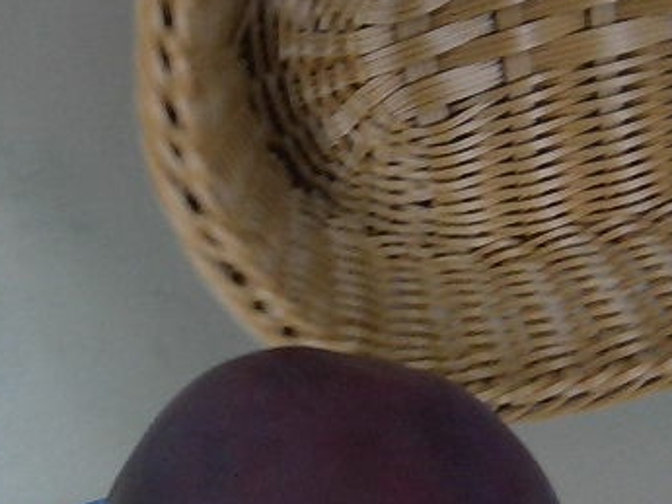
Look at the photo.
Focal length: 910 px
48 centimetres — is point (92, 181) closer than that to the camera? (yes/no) yes
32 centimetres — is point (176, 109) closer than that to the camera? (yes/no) yes
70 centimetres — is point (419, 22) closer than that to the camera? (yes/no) yes
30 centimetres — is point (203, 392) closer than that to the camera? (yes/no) yes
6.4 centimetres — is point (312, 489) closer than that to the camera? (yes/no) no
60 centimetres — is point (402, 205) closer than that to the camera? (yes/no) yes
